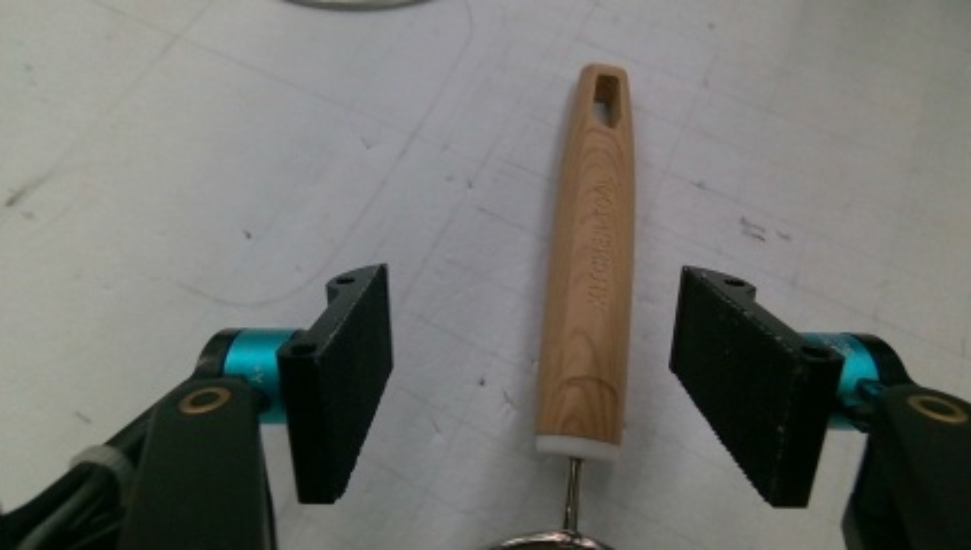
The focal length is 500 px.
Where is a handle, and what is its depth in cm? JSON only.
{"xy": [591, 257], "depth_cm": 13.2}
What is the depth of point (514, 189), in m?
0.160
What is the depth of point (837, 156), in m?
0.164
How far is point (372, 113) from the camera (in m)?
0.171
